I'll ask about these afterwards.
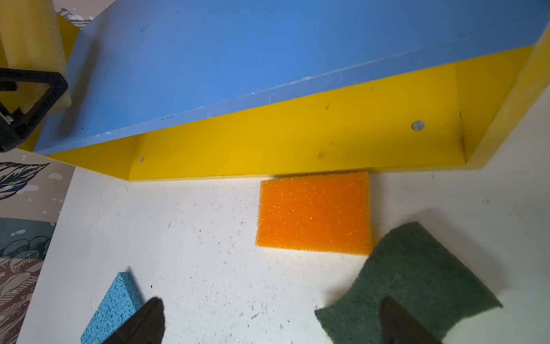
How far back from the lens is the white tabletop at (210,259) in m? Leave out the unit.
0.29
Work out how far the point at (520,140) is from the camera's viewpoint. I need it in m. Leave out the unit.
0.18
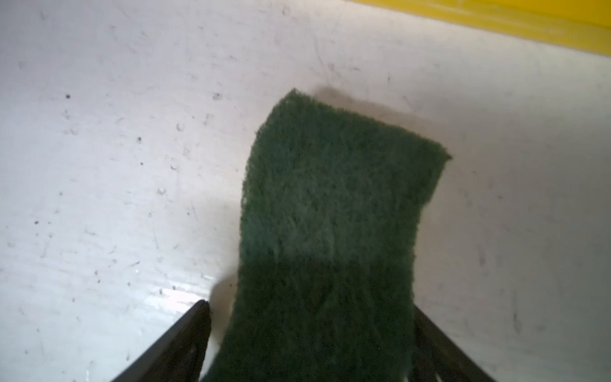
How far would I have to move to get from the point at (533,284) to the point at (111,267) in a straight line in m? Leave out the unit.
0.19
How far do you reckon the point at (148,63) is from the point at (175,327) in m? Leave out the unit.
0.11
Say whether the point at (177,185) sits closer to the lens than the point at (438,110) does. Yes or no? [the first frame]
no
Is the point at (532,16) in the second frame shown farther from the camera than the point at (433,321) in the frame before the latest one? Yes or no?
no
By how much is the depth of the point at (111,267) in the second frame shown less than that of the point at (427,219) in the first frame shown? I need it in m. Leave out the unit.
0.09
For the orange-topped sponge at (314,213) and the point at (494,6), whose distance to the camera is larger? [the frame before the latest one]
orange-topped sponge at (314,213)
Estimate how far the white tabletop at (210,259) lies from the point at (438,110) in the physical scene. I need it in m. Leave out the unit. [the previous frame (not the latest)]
0.29
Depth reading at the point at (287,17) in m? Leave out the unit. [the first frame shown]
0.13
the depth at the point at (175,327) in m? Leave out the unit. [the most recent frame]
0.08
